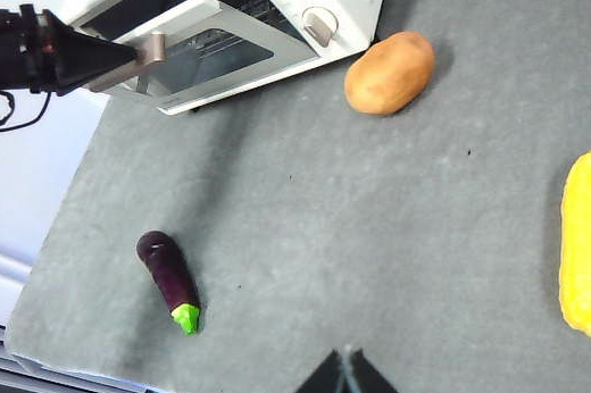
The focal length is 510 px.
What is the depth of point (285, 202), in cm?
56.7
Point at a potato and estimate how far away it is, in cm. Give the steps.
Location: (392, 72)
Opposite edges: (354, 108), (427, 39)
Size in pixels = sqrt((427 - 354)^2 + (108 - 39)^2) = 100 px
True size ≈ 9.3 cm
Distance from the camera = focal length * true size / size in pixels = 510 * 9.3 / 100 = 47.4 cm
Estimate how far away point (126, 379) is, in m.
0.604
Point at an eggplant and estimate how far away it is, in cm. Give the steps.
Location: (157, 250)
Opposite edges: (159, 288), (189, 272)
Size in pixels = sqrt((189 - 159)^2 + (288 - 272)^2) = 34 px
True size ≈ 3.8 cm
Distance from the camera = focal length * true size / size in pixels = 510 * 3.8 / 34 = 57.0 cm
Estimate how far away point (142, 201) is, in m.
0.748
